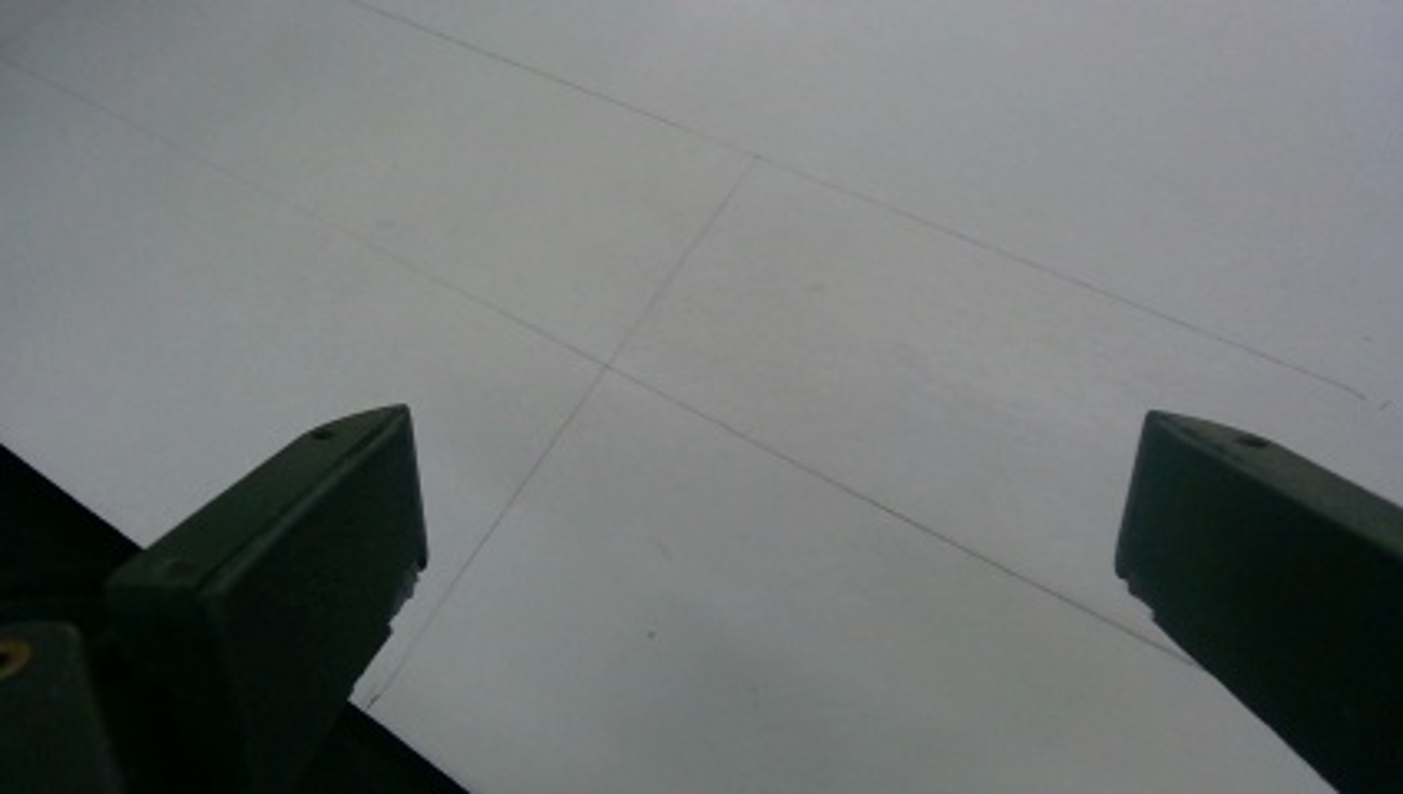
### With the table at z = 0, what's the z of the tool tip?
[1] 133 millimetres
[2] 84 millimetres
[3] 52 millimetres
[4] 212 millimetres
2

